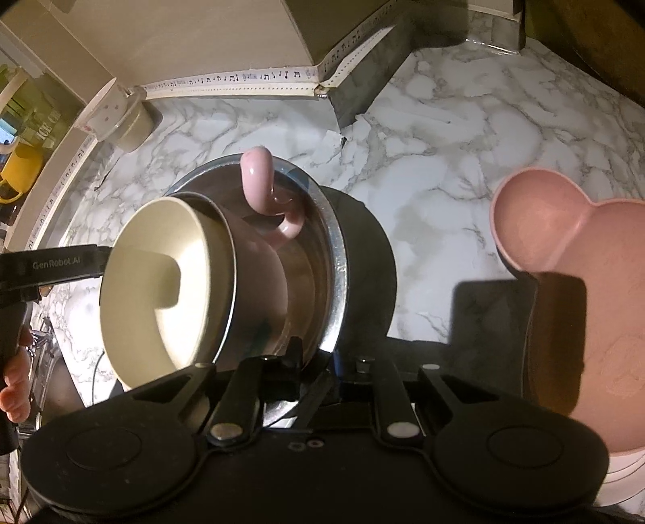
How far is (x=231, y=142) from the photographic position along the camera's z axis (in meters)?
0.34

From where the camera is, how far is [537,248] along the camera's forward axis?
0.15 m

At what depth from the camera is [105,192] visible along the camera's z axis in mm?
437

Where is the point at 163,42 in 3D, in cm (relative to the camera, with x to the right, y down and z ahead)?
(-19.4, -29.2, 26.2)

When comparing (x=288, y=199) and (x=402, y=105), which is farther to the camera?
(x=402, y=105)

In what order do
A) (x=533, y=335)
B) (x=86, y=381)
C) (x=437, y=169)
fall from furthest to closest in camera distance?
1. (x=86, y=381)
2. (x=437, y=169)
3. (x=533, y=335)

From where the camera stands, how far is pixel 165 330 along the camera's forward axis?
16.6cm

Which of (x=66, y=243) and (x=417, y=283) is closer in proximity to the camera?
(x=417, y=283)

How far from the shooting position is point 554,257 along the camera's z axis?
0.14m

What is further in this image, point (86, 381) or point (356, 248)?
point (86, 381)

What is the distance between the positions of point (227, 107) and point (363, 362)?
360 mm

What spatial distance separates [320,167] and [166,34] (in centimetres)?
26.4

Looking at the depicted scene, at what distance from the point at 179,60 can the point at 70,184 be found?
352mm

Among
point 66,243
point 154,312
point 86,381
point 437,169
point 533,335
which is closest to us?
point 533,335

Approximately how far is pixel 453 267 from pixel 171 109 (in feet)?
1.59

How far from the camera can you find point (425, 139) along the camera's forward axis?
248mm

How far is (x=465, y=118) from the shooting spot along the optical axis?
243 millimetres

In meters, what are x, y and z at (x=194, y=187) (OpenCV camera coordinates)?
(-0.080, -0.056, 0.182)

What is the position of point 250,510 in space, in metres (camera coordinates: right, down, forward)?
(-0.010, 0.038, 0.036)

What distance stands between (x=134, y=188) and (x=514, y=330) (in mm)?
503

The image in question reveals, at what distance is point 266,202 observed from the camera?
0.13 metres

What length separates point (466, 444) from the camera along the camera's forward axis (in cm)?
4.9

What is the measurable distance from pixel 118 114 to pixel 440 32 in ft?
1.70
